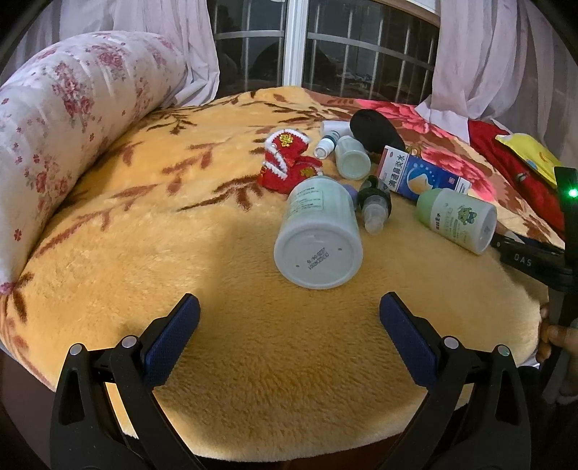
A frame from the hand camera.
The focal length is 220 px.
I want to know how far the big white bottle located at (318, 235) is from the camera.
106 mm
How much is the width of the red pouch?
57 mm
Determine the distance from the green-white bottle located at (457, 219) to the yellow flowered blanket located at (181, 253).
216 mm
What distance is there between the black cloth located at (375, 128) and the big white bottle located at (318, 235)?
219 mm
